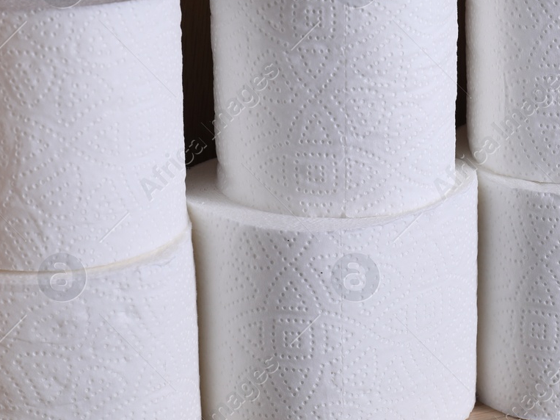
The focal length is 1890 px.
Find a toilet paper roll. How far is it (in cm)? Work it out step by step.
Location: (335, 328)
Edge pixels: (203, 340), (476, 316)
Size in the image = √((476 - 203)² + (340 - 316)²) = 274 px
Physical size ≈ 10.4 cm
Distance from the camera = focal length × physical size / size in the image = 1890 × 10.4 / 274 = 71.7 cm
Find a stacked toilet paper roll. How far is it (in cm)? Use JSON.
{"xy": [335, 199], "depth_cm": 70.7}
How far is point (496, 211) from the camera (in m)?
0.75
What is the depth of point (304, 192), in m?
0.71
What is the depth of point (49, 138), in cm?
65.8
